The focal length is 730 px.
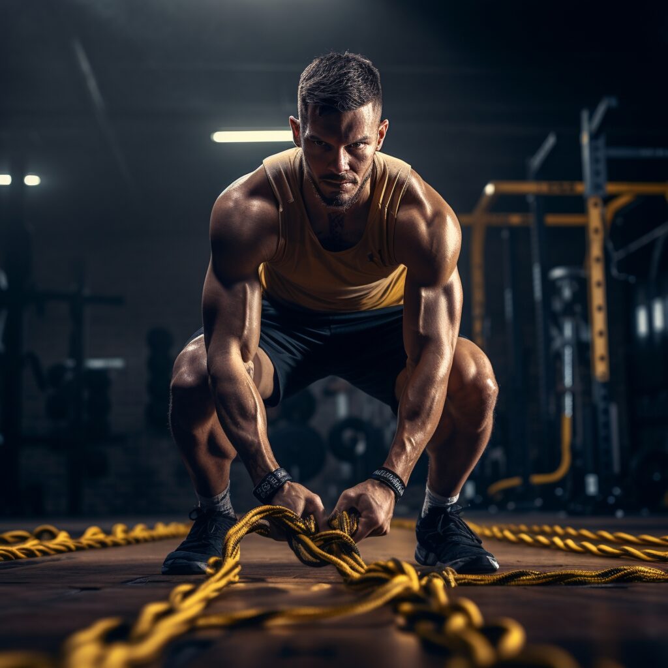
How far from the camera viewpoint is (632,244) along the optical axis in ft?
23.3

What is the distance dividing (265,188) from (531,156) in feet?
17.2

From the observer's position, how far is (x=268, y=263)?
1.82 meters

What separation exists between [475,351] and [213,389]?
637 mm

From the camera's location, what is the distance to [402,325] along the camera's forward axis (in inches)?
69.6

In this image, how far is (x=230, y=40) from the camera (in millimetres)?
4652

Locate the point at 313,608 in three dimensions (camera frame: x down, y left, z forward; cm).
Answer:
(32, 2, 86)

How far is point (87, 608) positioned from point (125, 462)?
21.9 ft

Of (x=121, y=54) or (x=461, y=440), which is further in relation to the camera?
(x=121, y=54)

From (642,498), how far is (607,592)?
397 centimetres

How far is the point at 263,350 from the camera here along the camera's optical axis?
1.79m

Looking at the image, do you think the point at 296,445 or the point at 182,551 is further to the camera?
the point at 296,445

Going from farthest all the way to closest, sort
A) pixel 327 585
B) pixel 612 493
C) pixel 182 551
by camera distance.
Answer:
1. pixel 612 493
2. pixel 182 551
3. pixel 327 585

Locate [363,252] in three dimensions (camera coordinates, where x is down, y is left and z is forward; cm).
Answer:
(-19, -7, 167)

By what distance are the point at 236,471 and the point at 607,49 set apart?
4857 millimetres

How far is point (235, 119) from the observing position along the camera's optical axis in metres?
5.50

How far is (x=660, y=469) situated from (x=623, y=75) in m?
2.66

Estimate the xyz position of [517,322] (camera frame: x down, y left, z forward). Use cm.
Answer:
(-9, -139, 553)

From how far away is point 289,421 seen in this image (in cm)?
573

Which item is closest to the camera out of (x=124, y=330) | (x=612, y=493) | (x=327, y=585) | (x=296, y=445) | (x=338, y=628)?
(x=338, y=628)

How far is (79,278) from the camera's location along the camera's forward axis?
5992 millimetres

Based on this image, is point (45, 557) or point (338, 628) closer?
point (338, 628)

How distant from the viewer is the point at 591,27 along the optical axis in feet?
14.5
